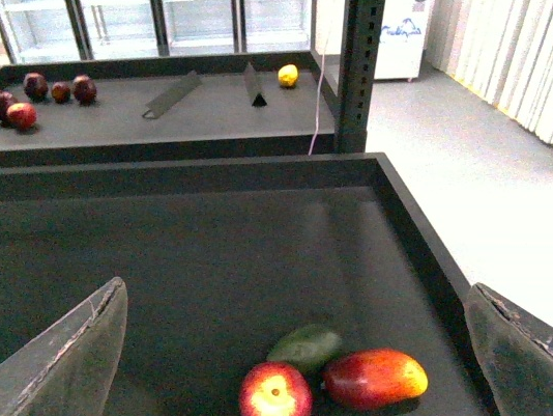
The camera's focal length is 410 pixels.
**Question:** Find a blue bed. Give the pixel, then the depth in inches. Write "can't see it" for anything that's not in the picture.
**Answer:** can't see it

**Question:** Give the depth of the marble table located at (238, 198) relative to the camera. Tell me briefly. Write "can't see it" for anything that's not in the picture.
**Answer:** can't see it

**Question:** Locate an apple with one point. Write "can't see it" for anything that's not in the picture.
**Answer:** (274, 401)

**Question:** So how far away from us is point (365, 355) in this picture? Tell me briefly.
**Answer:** 19.6 in, roughly.

